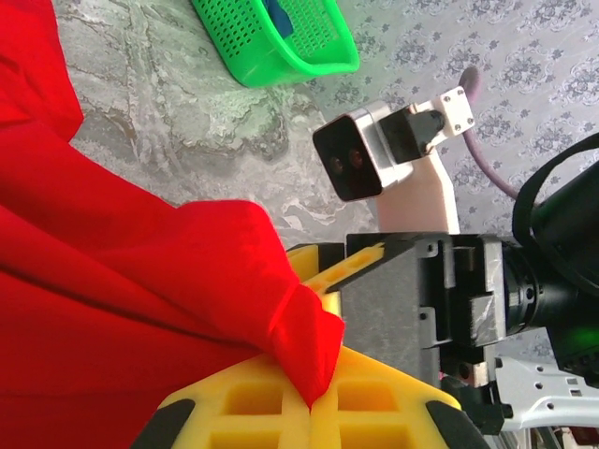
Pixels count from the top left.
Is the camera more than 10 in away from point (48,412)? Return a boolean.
False
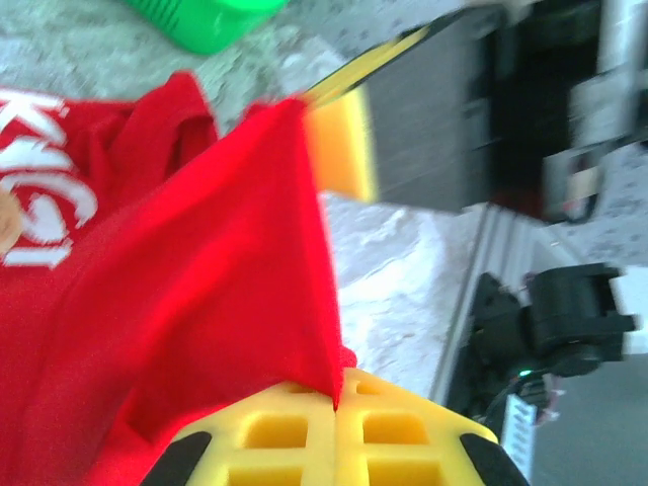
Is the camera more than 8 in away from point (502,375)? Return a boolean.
True
